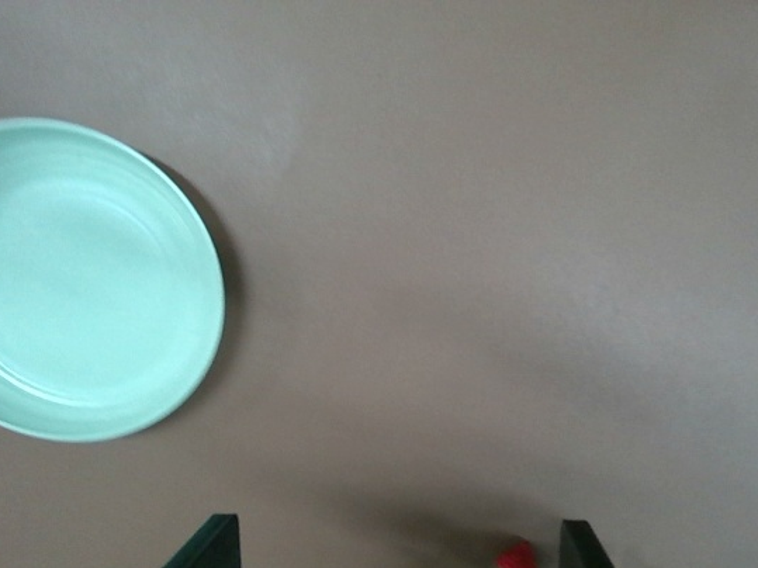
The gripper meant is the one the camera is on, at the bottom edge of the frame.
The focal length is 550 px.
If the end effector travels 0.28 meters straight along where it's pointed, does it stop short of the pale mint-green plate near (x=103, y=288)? No.
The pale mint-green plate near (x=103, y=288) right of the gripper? No.
